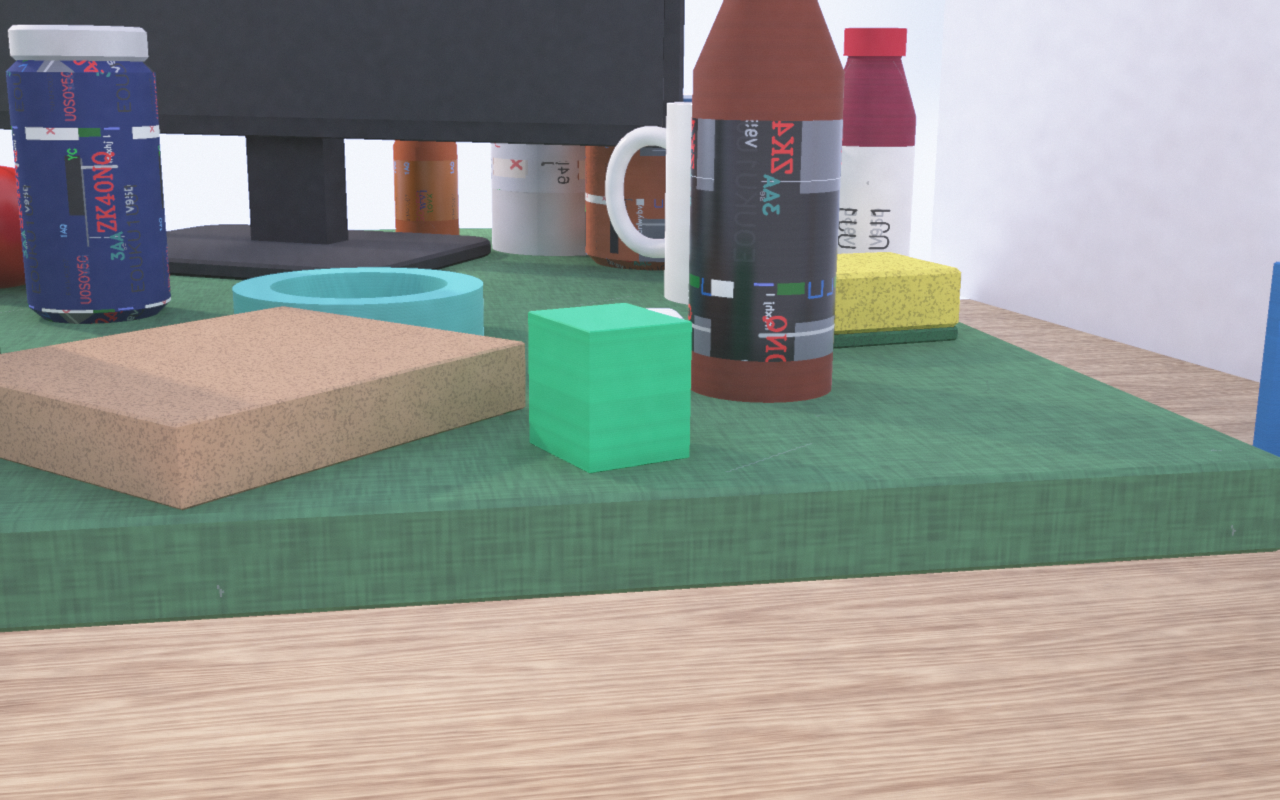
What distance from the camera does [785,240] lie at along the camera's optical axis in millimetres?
483

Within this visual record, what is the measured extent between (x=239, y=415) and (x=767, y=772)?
153.2 cm

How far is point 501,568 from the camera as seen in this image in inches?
15.17

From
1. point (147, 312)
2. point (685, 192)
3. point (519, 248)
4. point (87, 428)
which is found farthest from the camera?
point (519, 248)

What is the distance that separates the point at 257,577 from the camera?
14.66 inches

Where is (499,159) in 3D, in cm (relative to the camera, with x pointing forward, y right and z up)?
(88.9, -9.0, 15.4)

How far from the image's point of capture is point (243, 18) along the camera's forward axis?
825 millimetres

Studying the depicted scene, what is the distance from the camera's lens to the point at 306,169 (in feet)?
2.77

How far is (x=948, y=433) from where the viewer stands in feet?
1.50

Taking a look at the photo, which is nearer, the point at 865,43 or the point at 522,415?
the point at 522,415

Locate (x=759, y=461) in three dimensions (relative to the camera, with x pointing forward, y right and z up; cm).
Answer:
(42.2, 3.6, -1.9)

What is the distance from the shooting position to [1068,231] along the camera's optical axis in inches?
196.18

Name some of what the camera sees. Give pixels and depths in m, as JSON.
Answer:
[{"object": "block", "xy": [609, 385], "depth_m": 0.404}, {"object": "bottle", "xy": [426, 187], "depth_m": 0.935}]

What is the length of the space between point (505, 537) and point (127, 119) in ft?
1.14

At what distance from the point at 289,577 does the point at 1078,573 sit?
236.1 cm

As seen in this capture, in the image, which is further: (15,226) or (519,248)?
(519,248)

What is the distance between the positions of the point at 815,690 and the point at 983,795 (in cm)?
35.0

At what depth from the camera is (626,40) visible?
2.460 ft
